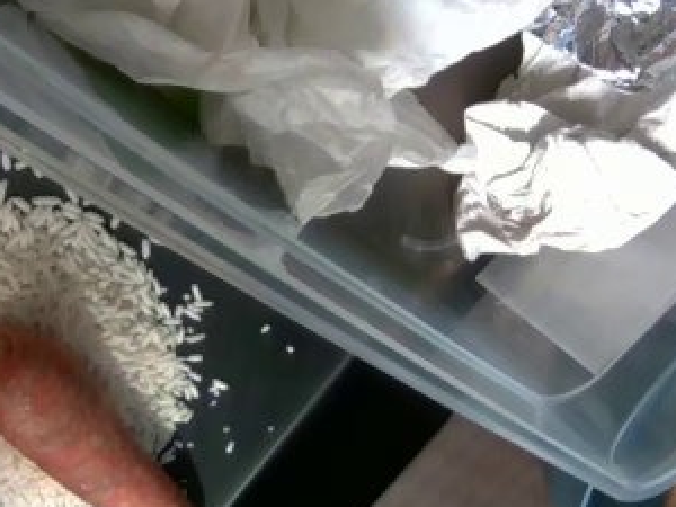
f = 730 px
What depth does the camera see the point at (614, 59) at? -> 16.8 cm
What depth does the camera see the point at (519, 300) at? -> 25.3 cm
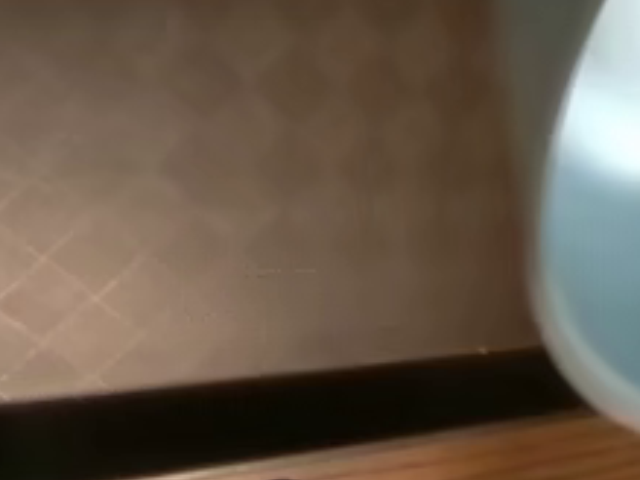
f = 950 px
What depth does the camera see the point at (413, 223) at? -> 21.3 cm
What depth does the camera see the point at (45, 381) at? -> 20.3 cm
